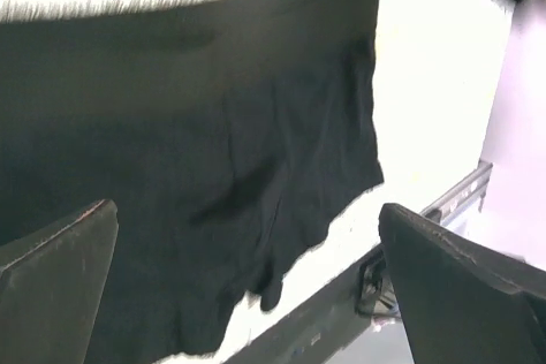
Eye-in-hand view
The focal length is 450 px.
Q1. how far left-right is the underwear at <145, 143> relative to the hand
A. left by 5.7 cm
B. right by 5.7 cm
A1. A.

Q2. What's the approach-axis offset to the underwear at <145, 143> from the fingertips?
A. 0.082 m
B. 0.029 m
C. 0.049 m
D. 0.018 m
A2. A.

